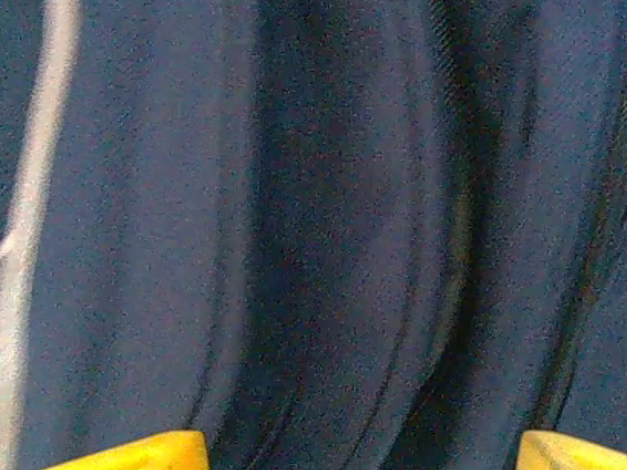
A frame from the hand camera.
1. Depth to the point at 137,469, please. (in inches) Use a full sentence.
Seen from the camera, the point at 137,469 lies at a depth of 3.1in.
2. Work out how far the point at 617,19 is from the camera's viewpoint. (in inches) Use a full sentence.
From the lens, the point at 617,19 is about 5.0in away.
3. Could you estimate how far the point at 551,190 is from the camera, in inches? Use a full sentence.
The point at 551,190 sits 5.0in from the camera.
